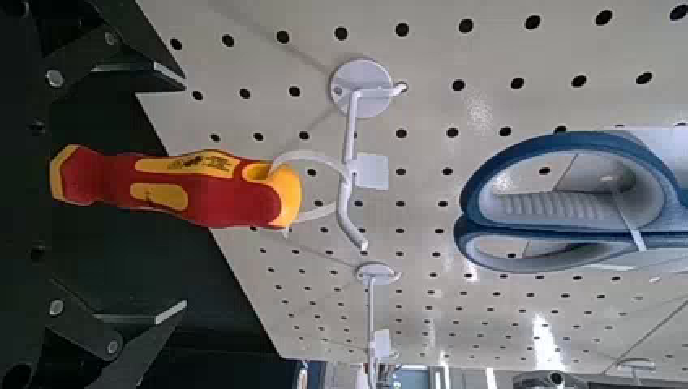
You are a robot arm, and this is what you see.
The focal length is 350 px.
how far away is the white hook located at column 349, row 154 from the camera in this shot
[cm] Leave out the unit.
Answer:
14.9
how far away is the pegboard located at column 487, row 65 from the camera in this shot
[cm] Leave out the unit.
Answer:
17.2
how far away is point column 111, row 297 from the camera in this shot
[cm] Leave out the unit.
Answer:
44.5
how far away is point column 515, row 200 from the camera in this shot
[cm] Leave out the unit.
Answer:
11.9
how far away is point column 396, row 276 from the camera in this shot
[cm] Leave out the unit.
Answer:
30.3
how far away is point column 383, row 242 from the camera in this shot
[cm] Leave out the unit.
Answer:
27.7
